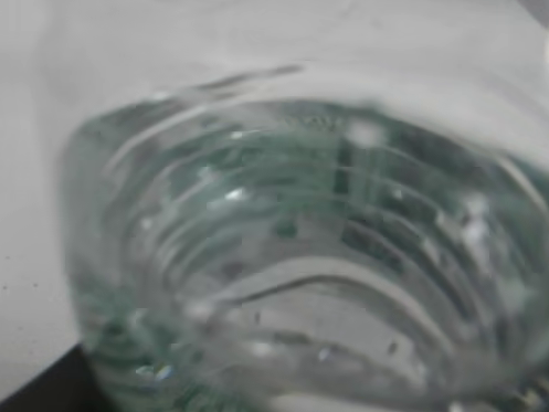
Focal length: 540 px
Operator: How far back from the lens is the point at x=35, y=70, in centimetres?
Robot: About 28.3 centimetres.
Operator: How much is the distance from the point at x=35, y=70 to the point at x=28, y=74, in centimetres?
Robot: About 0.8 centimetres.
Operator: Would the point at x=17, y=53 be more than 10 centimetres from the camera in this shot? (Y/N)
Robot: Y.
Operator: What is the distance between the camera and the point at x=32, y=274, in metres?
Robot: About 0.173 metres.
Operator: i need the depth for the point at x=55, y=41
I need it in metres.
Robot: About 0.316 metres.
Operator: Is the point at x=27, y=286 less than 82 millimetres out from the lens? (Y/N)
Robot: N.
